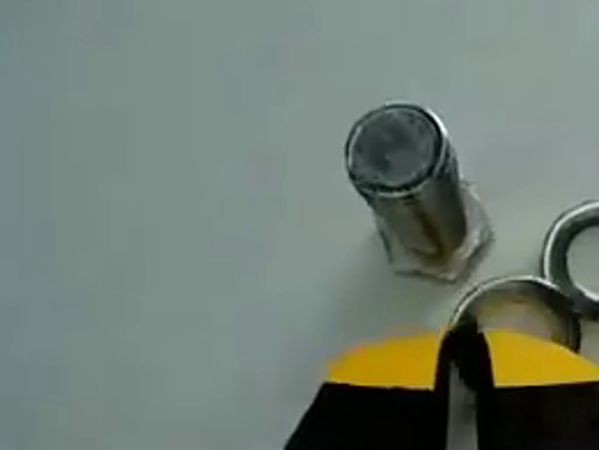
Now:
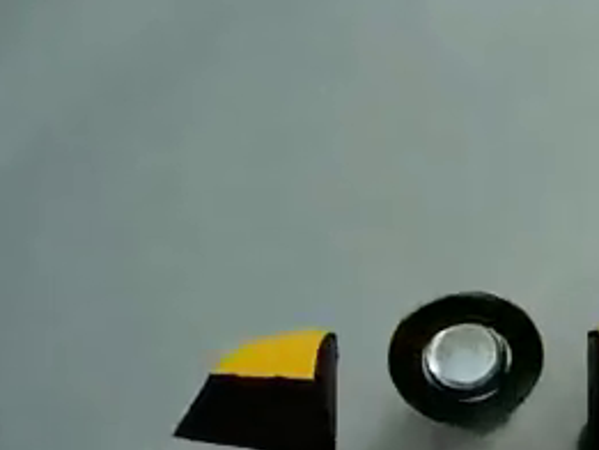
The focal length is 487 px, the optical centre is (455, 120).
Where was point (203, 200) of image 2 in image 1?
[133, 52]
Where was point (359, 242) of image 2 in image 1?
[289, 61]
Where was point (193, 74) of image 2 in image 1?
out of view
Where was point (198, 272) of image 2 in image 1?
[128, 123]
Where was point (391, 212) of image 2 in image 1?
[323, 26]
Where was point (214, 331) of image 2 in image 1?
[144, 181]
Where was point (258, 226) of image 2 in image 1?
[187, 63]
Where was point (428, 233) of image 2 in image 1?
[362, 42]
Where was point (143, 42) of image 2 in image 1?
out of view
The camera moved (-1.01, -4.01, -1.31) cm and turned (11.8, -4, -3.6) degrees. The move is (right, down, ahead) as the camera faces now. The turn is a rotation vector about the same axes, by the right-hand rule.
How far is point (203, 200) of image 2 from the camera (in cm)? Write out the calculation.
In image 1: (133, 52)
Lens distortion: too large to triangulate
Depth by eye ≈ 21.6 cm
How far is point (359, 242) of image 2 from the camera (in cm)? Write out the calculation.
In image 1: (289, 61)
Lens distortion: too large to triangulate
Depth by eye ≈ 19.7 cm
